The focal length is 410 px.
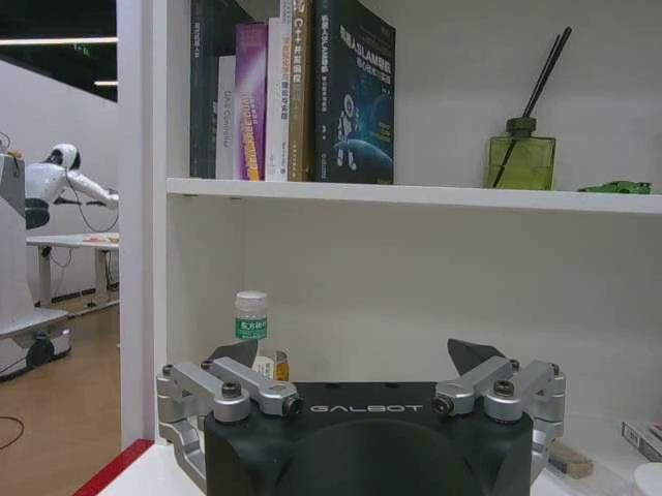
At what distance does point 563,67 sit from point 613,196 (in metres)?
0.310

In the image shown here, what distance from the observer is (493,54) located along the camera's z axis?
0.615m

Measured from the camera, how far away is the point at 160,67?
41.2cm

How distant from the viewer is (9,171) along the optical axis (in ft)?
7.536

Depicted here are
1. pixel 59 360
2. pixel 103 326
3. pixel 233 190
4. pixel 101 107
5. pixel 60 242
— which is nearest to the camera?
pixel 233 190

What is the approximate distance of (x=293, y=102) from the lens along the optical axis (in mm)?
489

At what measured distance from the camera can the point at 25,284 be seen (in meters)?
2.267

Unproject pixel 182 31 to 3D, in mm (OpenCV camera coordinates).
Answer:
(-186, -275, 498)

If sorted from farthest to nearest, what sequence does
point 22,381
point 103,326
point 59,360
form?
point 103,326, point 59,360, point 22,381

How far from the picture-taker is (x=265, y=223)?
0.715 m

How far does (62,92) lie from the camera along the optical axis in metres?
3.851

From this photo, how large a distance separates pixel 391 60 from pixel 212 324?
49.4 centimetres

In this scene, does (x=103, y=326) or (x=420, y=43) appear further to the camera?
(x=103, y=326)

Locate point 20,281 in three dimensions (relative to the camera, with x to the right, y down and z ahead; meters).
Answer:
(-1.773, 0.158, 2.287)

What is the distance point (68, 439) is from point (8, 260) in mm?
1187

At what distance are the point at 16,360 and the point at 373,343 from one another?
260.2cm

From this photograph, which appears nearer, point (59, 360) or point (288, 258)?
point (288, 258)

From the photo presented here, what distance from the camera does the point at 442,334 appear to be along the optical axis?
621 mm

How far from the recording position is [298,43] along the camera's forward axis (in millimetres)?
478

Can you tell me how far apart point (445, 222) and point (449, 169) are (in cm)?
8.4

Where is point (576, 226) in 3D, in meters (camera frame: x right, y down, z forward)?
(0.374, -0.041, 0.621)

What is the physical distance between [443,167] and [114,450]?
1.795 meters

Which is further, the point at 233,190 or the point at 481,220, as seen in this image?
the point at 481,220
